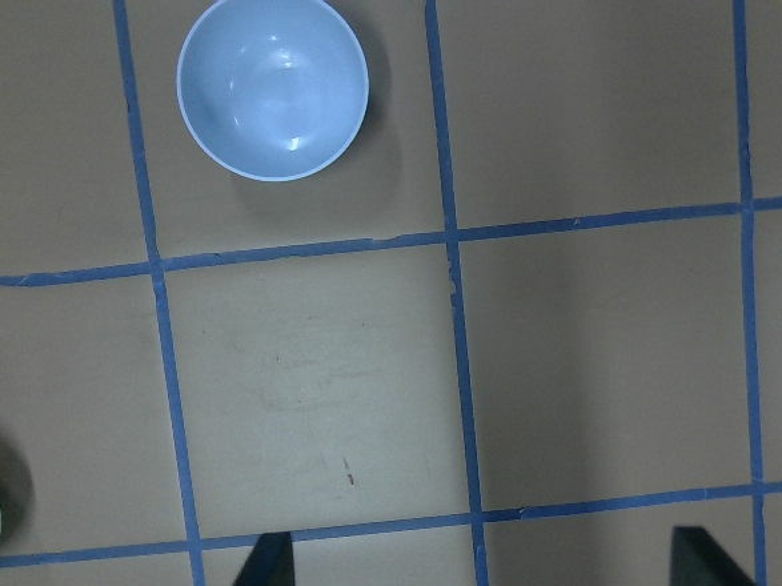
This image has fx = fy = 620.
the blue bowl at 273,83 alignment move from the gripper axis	14 cm left; 21 cm up
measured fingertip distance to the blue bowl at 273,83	42 cm
